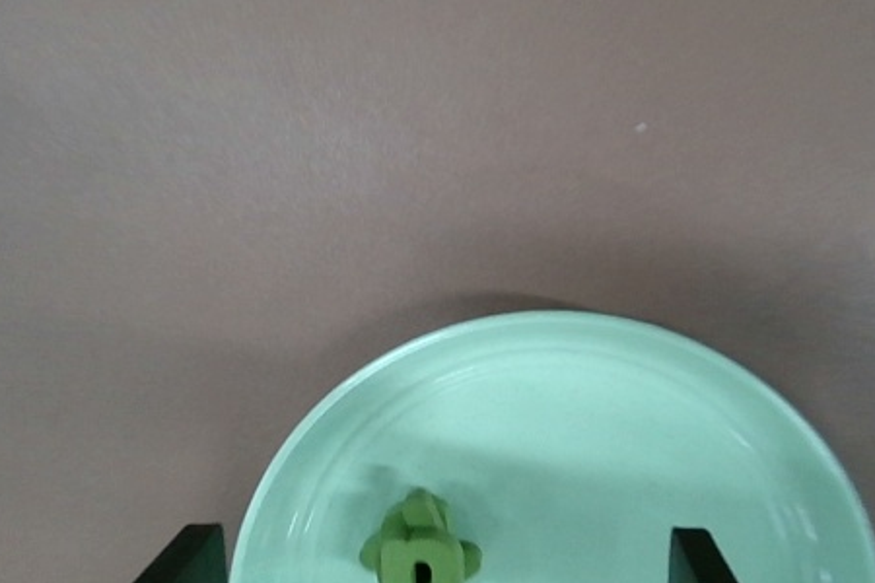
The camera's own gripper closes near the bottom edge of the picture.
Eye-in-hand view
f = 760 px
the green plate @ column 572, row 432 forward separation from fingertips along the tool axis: 0.081 m
